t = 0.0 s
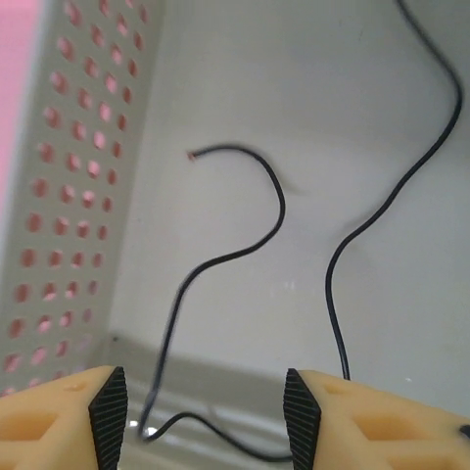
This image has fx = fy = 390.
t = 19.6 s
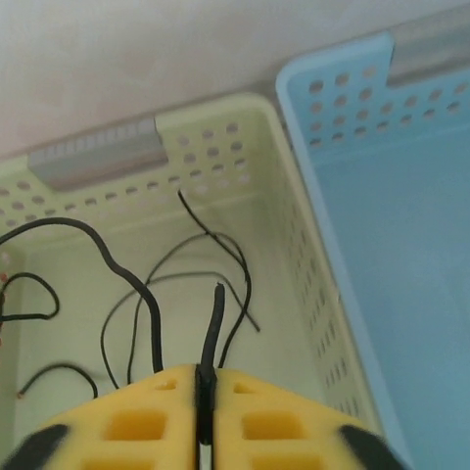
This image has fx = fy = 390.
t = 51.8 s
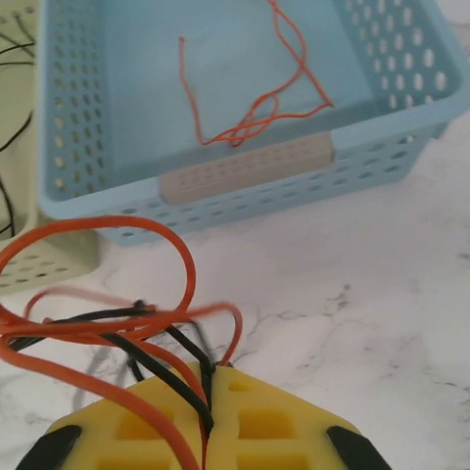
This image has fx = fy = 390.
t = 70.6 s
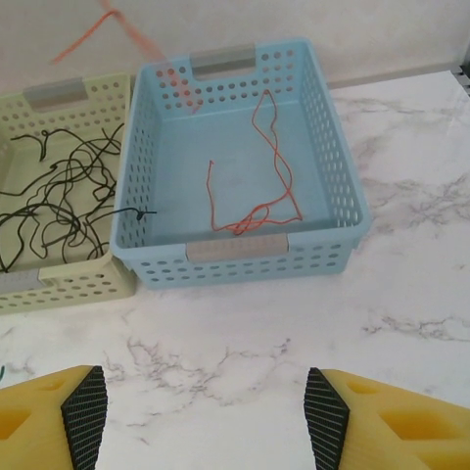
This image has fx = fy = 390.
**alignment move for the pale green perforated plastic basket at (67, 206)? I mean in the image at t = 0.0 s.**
Translate 6.4 cm left and 0.8 cm up.

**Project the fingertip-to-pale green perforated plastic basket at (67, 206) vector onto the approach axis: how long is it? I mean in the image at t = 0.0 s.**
Around 9.7 cm forward.

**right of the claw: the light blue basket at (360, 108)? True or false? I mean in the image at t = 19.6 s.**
true

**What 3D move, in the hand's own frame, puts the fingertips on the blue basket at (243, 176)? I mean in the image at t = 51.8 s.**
About 1.7 cm right, 2.1 cm up and 10.1 cm forward.

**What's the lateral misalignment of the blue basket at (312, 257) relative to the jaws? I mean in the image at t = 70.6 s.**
9.1 cm right or so.

